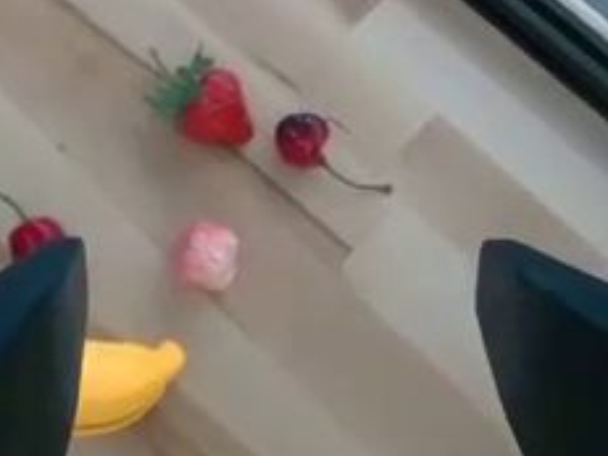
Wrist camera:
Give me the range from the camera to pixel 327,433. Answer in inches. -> Approx. 13.8 inches
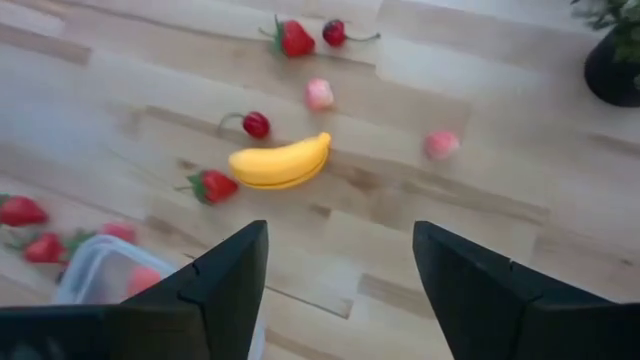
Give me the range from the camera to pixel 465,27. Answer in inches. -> Approx. 12.1 inches
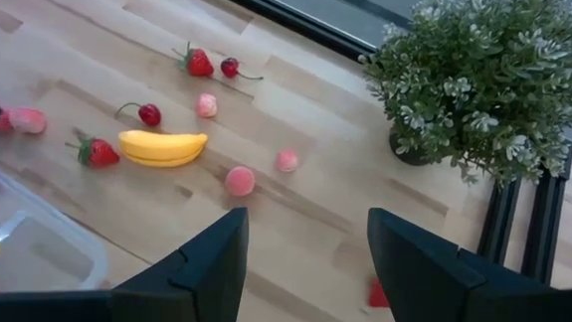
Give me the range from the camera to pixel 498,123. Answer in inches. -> Approx. 10.3 inches
